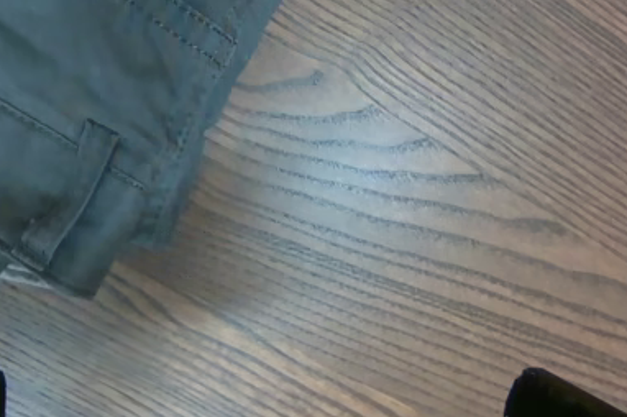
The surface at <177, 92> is 77 mm above the table.
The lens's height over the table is 244 mm.
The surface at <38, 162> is 81 mm above the table.
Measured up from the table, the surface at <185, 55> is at 77 mm.
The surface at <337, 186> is 0 mm above the table.
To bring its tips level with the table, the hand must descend 154 mm.
